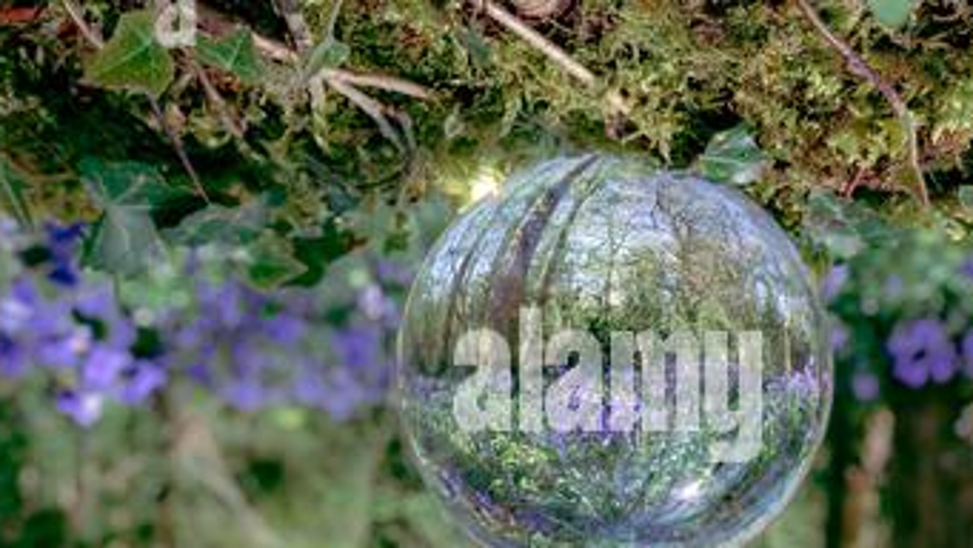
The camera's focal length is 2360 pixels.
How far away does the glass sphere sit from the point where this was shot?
45.6 cm, roughly.
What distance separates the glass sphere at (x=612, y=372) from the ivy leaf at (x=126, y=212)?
Looks like 11.1 cm.
